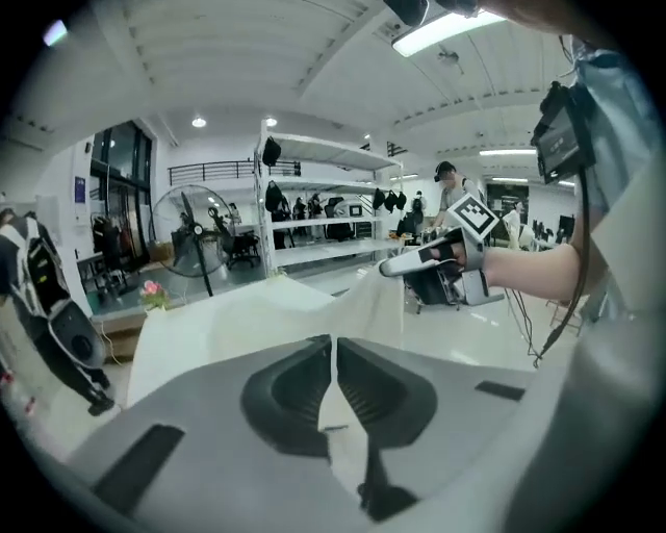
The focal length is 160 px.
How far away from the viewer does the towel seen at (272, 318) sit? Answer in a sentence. From the lens, the towel seen at (272, 318) is about 0.486 m away.
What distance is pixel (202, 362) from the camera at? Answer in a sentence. The distance between the lens and pixel (202, 362) is 0.281 m.
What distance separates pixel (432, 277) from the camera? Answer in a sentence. The distance from the camera to pixel (432, 277) is 0.221 m.
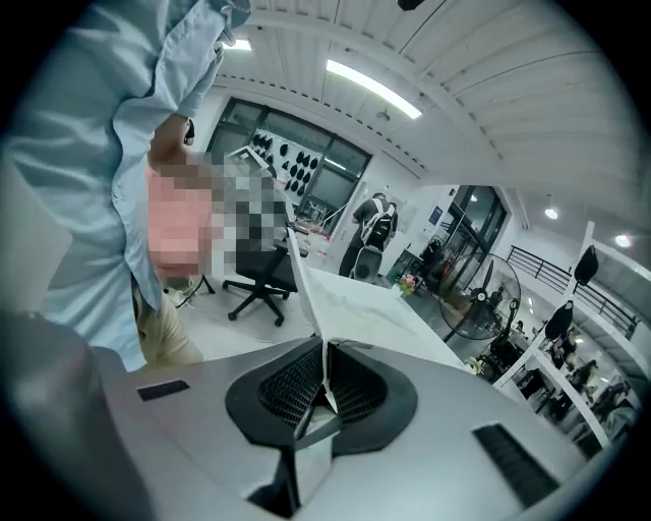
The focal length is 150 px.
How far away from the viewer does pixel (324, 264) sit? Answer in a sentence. From the lens, pixel (324, 264) is about 3.047 m away.
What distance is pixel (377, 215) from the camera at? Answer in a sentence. The distance between the lens and pixel (377, 215) is 1.640 m.
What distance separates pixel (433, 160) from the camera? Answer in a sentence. The distance from the camera to pixel (433, 160) is 2.288 m.
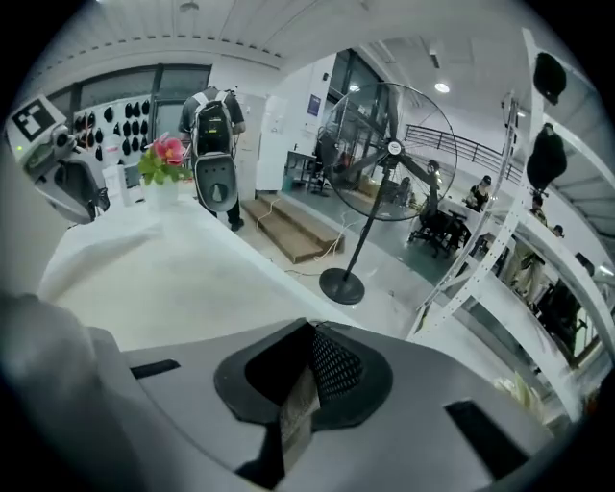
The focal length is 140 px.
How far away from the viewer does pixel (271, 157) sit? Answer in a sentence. From the lens, pixel (271, 157) is about 2.233 m away.
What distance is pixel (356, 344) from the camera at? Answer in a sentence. The distance between the lens and pixel (356, 344) is 0.067 m.
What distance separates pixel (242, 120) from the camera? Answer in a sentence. The distance from the camera to pixel (242, 120) is 0.932 m.
